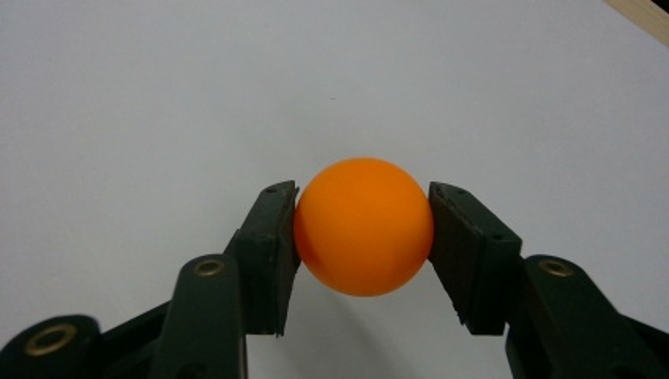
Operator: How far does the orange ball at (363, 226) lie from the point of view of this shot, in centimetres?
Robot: Roughly 7.4 cm from the viewpoint.
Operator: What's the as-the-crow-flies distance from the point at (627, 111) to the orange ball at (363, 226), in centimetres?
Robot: I get 24.9 cm.
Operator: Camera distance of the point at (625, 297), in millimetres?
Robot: The camera is 173 mm from the point at (625, 297).
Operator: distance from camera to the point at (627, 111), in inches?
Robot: Looks like 8.9 in.
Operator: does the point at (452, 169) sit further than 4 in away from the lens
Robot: yes
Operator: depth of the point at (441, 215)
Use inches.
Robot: Looks like 3.2 in.
